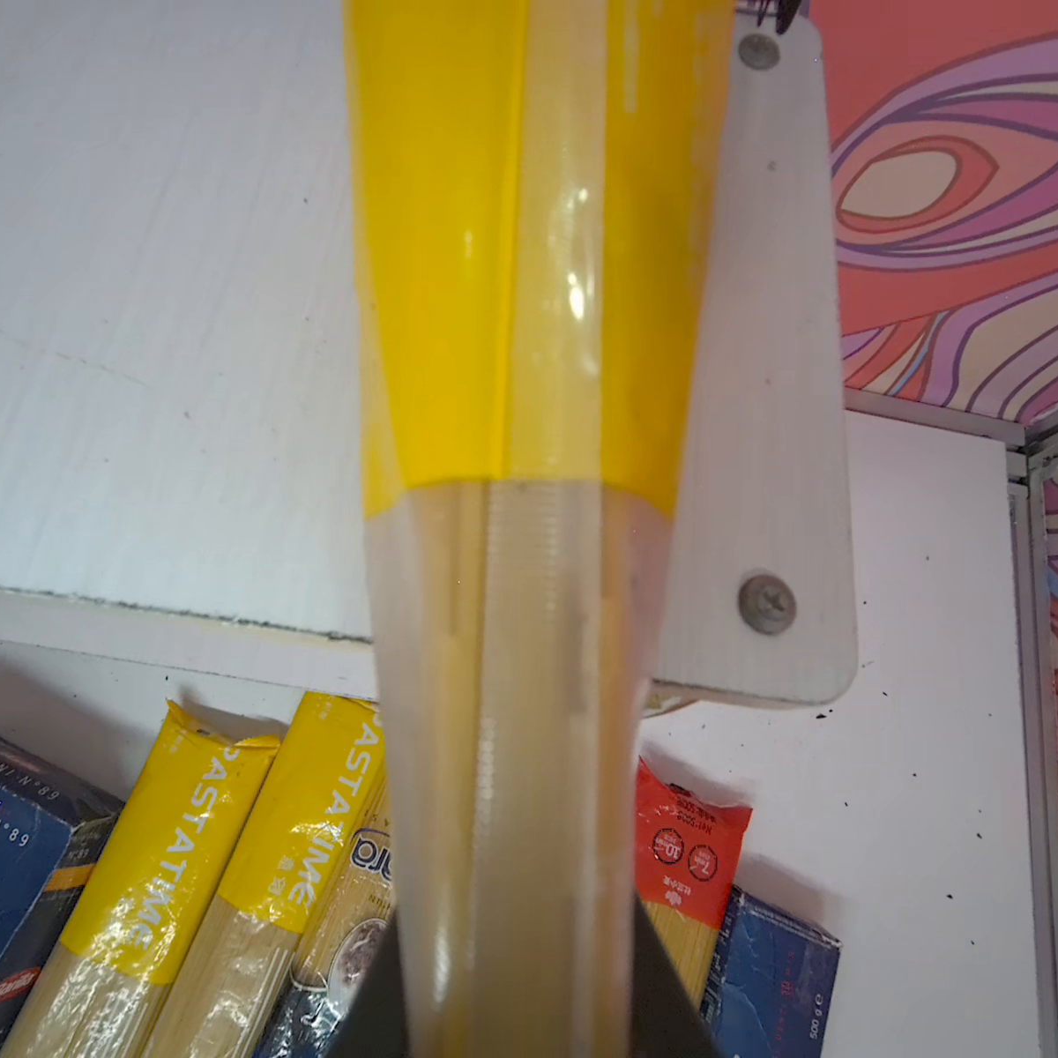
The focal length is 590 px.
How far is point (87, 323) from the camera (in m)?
0.150
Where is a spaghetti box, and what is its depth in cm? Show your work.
Position in the image: (779, 957)
Opposite edges: (711, 968), (831, 992)
Size in the image = √((831 - 711)² + (992 - 968)²) = 122 px
Actual size ≈ 7.6 cm
Depth = focal length × actual size / size in the image = 590 × 7.6 / 122 = 36.8 cm
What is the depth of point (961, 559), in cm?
50.0
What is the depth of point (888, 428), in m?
0.536
